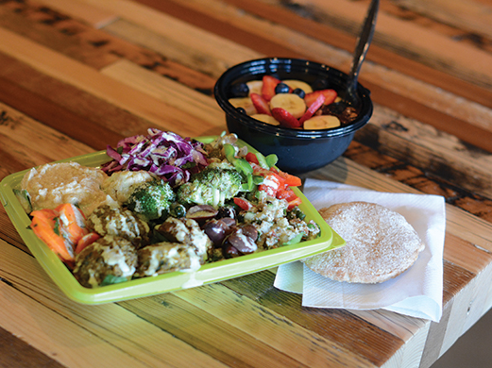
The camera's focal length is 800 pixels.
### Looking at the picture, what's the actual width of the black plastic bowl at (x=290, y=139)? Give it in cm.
13.5 cm

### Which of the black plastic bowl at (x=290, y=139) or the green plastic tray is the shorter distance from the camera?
the green plastic tray

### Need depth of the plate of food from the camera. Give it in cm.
63.8 cm

